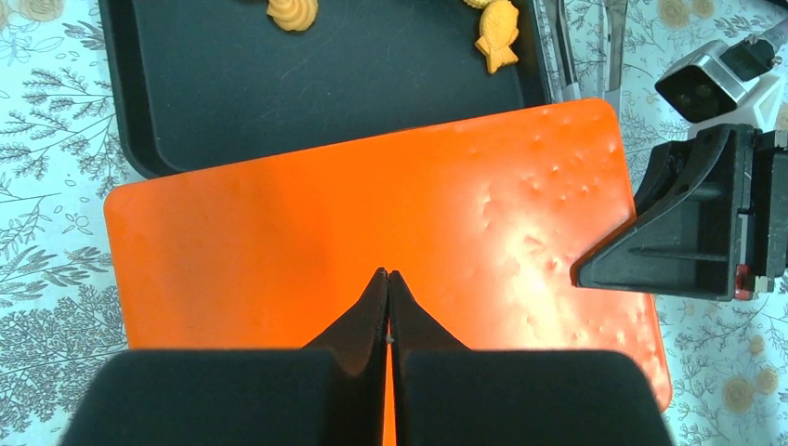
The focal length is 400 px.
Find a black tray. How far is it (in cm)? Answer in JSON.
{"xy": [239, 90], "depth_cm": 31.8}
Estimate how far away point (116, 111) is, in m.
0.277
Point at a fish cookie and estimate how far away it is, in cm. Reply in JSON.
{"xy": [499, 32], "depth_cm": 35.3}
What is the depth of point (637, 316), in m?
0.239
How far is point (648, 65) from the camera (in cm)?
40.6
